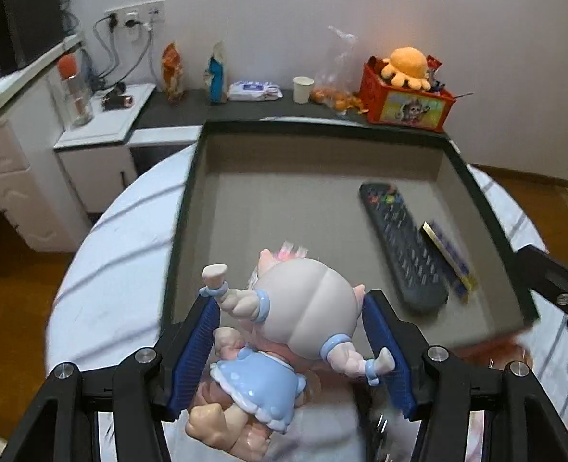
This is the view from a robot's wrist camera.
(1) What's the depth of point (246,175) in this frame? Roughly is fine. Reply in plain English.
Solution: I'd say 31 cm.
(2) What depth would a depth sensor at the camera report for point (82,281)? Roughly is fine. Reply in plain English.
Solution: Close to 22 cm.
(3) Please report the distance between the lens and point (538,190). Roughly is fine. Reply in plain English.
Solution: About 155 cm.
(4) Estimate how far point (60,297) lies from point (335,399) in the physical scene. Roughly is fine. Reply in plain English.
Solution: approx 25 cm
(5) I'm wondering how far point (246,175) is from point (325,222). Roughly is fine. Reply in plain English.
Solution: It's about 10 cm.
(6) distance camera point (335,399)
Roughly is fine. Reply in plain English.
Solution: The camera is 18 cm from point (335,399).
